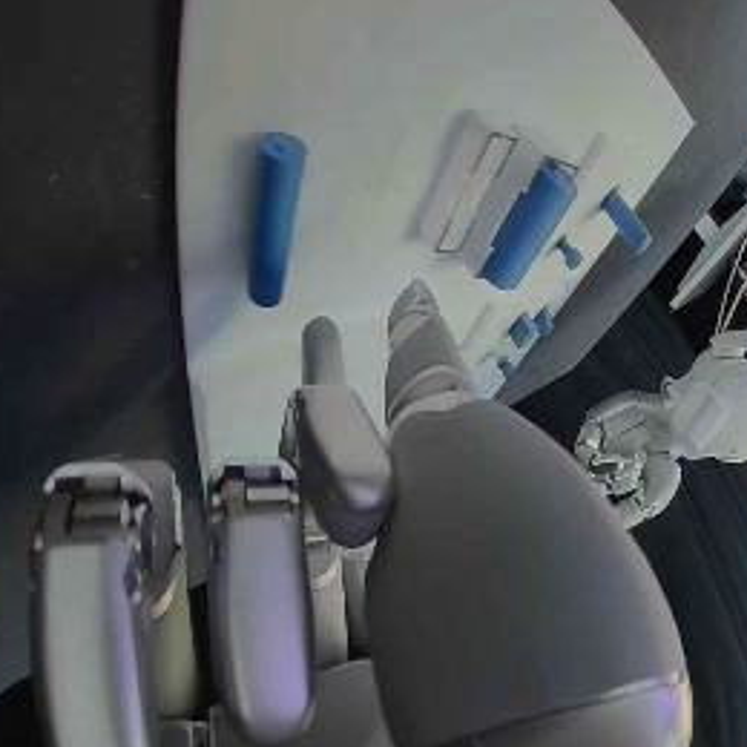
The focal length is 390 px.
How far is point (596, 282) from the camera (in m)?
0.43
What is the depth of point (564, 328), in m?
0.51
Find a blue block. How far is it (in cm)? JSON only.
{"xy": [280, 156], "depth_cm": 9.2}
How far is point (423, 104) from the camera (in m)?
0.12
